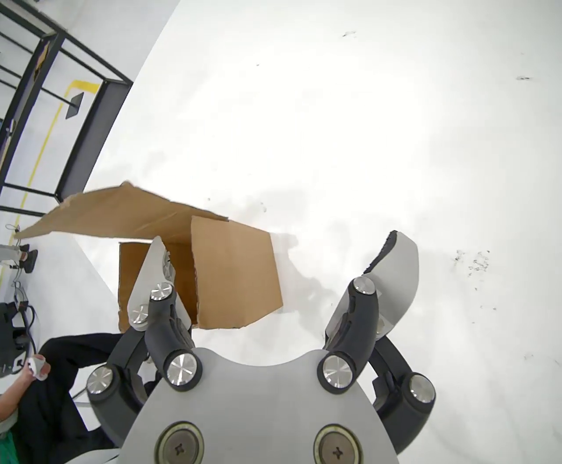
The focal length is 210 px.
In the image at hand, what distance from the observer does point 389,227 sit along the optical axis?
0.185m

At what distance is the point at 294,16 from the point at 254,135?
0.177 meters

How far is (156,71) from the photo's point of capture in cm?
38.5

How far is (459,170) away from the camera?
16.7 cm

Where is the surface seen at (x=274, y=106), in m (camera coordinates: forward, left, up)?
(0.258, -0.004, 0.144)

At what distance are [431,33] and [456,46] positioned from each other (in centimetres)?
3.0

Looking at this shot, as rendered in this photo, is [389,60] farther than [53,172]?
No

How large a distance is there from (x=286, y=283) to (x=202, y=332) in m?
0.126

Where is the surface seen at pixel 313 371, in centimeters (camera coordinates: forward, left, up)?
(5.9, -1.2, -4.3)

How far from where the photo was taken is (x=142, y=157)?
359 mm

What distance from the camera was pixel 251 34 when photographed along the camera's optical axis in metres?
0.296

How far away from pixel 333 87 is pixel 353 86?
0.022m

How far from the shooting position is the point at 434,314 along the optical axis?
16.1 cm

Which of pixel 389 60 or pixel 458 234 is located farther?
pixel 389 60

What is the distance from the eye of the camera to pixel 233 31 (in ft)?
1.029

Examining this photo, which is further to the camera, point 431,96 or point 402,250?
point 431,96

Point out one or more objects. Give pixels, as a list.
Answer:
- carton (232, 272)

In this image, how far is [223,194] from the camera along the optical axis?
271 millimetres
